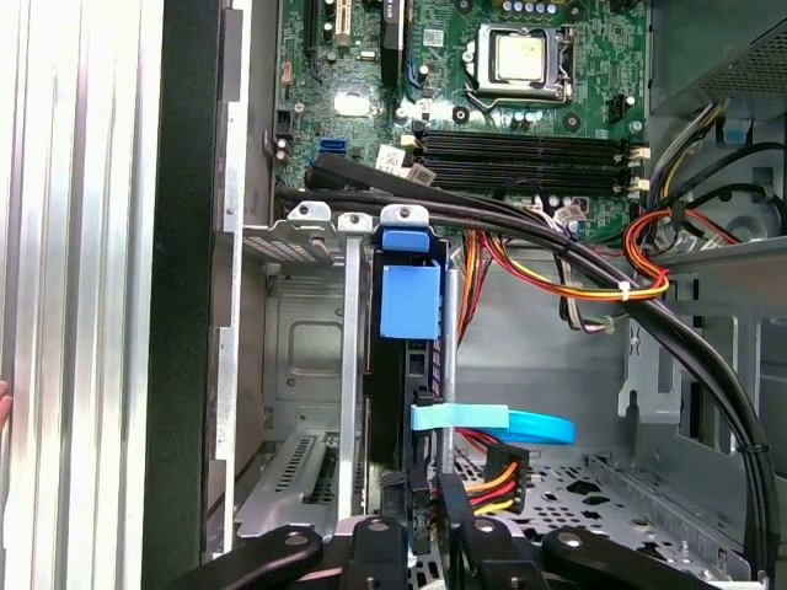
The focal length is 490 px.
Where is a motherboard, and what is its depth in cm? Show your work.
Position in the image: (496, 92)
Edges: (277, 119), (643, 119)
Size in pixels = 643 - 277 = 366 px
Real size: about 24.3 cm
Distance from the camera = focal length * real size / size in pixels = 490 * 24.3 / 366 = 32.5 cm
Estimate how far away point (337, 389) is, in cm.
32.6
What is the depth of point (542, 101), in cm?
31.8
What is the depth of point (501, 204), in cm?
26.2
